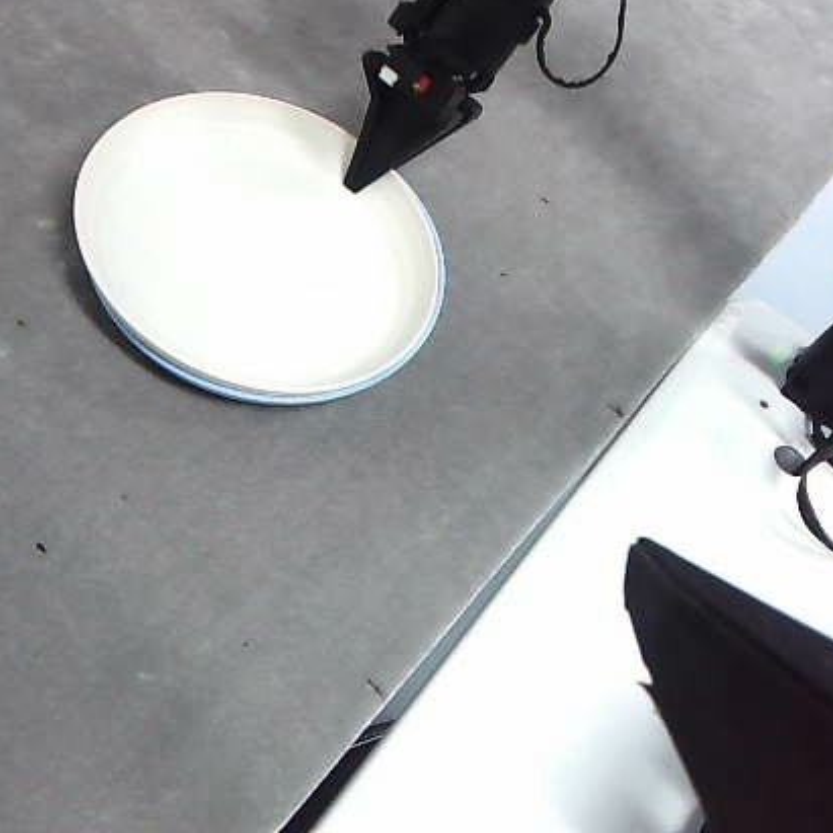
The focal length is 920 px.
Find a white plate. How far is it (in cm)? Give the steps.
Position in the image: (276, 286)
Edges: (84, 164), (427, 335)
Apparent span = sqrt((427 - 84)^2 + (335 - 164)^2) = 383 px
True span: about 20.5 cm
Depth = focal length * true span / apparent span = 920 * 20.5 / 383 = 49.2 cm
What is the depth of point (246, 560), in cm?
42.4
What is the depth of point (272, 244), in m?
0.523
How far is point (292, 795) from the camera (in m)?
0.372
